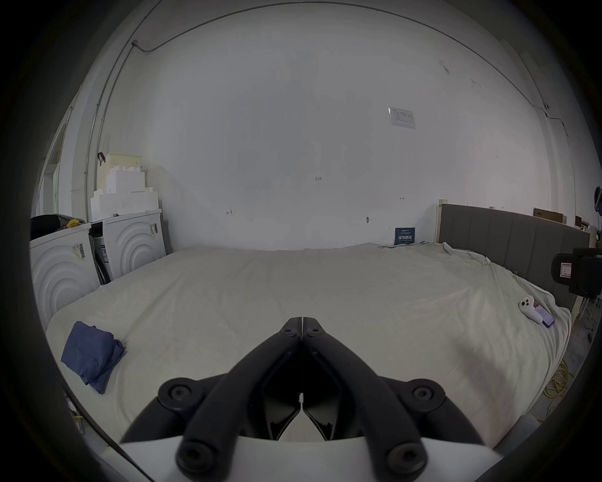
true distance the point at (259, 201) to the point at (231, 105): 79.8 centimetres.
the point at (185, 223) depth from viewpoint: 122.6 centimetres.
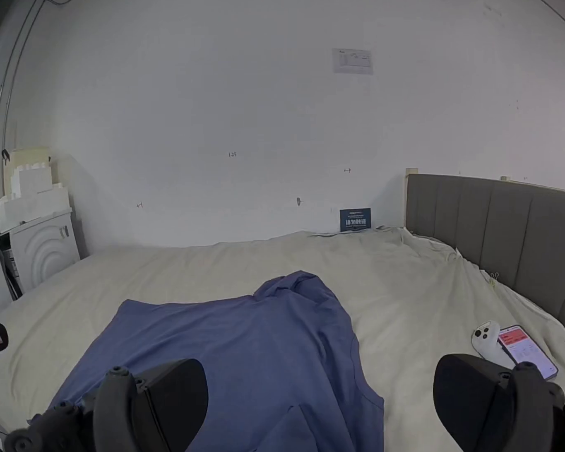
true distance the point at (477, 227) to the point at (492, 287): 20.3 centimetres.
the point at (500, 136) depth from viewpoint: 105.4 centimetres.
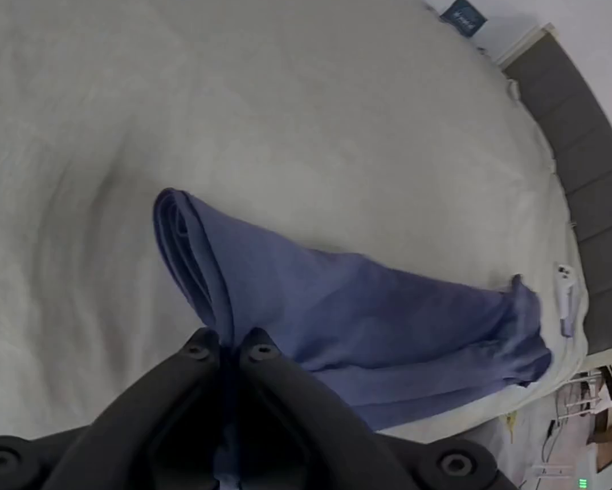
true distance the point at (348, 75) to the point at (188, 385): 42.4 centimetres.
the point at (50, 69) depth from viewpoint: 17.9 centimetres.
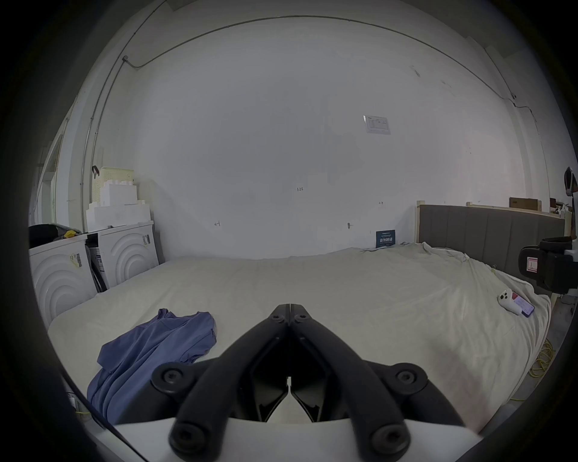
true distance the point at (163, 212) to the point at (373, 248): 176.2 centimetres.
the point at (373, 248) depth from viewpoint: 120.1 centimetres.
